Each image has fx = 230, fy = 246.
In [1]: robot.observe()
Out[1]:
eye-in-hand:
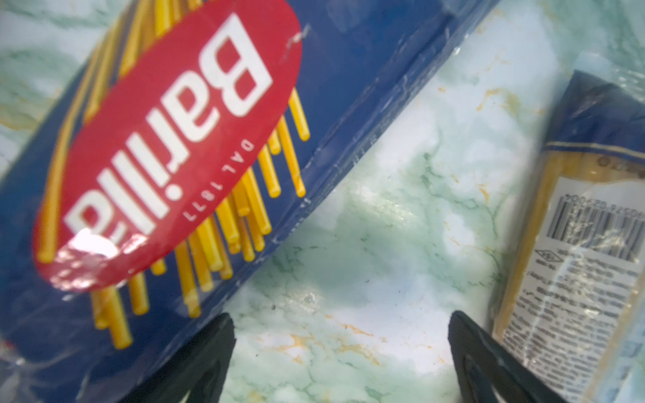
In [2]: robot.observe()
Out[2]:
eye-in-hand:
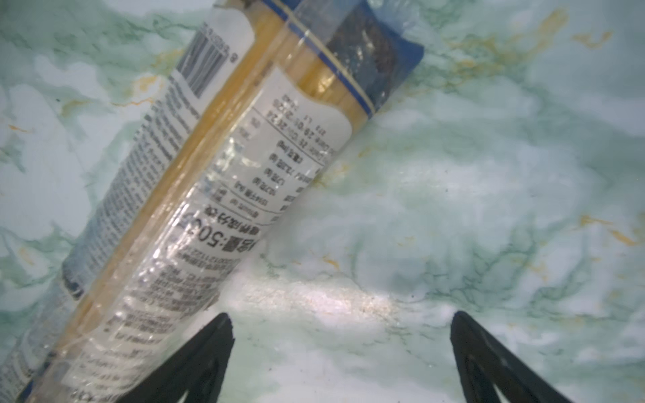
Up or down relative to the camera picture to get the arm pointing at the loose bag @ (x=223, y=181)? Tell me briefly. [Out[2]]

Nudge it up.

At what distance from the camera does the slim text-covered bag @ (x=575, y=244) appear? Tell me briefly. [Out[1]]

Roughly 9.9 centimeters from the viewpoint.

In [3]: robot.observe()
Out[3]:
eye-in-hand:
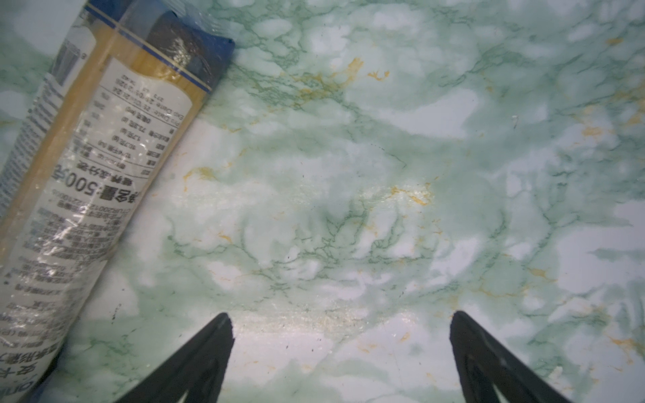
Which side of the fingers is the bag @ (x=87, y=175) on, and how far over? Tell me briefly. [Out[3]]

Maybe 13.2 centimeters to the left.

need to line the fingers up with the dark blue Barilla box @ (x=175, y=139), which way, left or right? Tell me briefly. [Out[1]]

Left, judging by the image.

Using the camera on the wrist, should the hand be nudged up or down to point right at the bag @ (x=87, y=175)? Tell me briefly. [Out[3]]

Up in the wrist-cam view.

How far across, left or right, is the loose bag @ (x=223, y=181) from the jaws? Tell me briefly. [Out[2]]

Roughly 4.0 centimeters to the left.

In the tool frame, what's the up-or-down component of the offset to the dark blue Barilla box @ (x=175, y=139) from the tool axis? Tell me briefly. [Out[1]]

Just 7.4 centimeters up.

